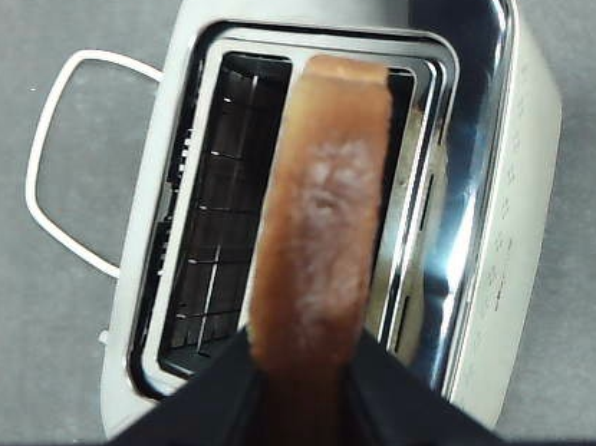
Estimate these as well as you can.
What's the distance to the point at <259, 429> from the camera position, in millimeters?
Roughly 97 mm.
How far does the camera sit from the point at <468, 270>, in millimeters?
237 mm from the camera.
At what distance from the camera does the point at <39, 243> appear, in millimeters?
Somewhere near 590 mm.
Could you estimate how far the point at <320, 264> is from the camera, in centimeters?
Roughly 9 cm from the viewpoint.
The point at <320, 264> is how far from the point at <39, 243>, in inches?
approx 22 in
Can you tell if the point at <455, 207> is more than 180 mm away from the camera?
Yep.
